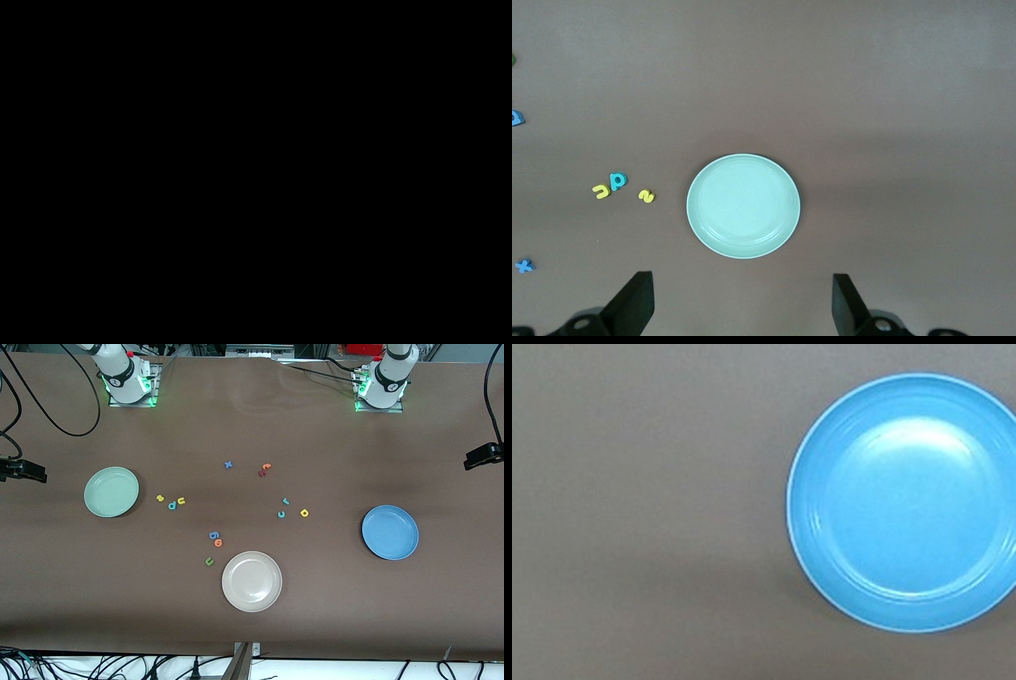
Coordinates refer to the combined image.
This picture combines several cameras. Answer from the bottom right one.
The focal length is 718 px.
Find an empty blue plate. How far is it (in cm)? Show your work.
Position in the image: (919, 503)
Opposite edges: (917, 374), (917, 632)
Span in the image = 632 − 374 = 258 px
Physical span ≈ 19.7 cm
Depth = focal length × physical span / span in the image = 718 × 19.7 / 258 = 54.8 cm
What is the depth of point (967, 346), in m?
0.540
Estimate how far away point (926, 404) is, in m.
0.542
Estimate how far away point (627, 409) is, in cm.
56.0
